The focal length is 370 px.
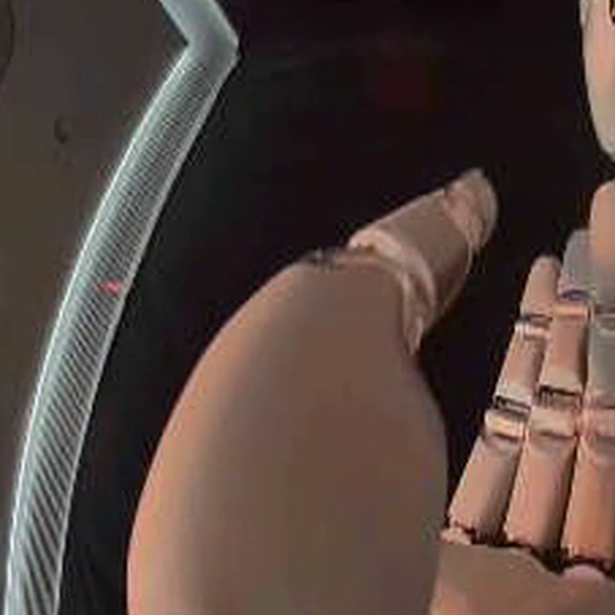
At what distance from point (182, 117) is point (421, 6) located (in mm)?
1055

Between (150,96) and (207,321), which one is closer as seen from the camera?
(207,321)

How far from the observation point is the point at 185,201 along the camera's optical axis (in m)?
1.38

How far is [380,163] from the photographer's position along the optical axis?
0.92 meters

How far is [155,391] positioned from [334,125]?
32.91 inches

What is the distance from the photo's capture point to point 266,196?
3.674 feet

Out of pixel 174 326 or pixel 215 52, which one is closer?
pixel 174 326

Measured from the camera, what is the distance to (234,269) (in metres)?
1.09

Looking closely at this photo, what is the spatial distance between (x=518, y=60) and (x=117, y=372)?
1494mm

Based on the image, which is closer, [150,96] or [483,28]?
[483,28]

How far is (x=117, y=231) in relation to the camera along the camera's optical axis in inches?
53.84

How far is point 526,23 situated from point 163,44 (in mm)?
1618

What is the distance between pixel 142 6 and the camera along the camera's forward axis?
1.58 meters

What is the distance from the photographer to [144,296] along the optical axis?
4.304 ft

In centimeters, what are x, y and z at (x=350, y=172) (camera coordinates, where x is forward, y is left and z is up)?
(96.5, -10.7, 29.2)

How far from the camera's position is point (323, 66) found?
1.23 metres

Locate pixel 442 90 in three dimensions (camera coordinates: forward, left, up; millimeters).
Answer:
(897, -344, 487)

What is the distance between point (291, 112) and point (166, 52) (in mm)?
908

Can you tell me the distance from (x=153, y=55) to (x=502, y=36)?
154.8cm

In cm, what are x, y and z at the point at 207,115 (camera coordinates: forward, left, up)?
(157.5, 47.4, 66.8)

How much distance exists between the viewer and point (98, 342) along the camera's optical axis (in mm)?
1255
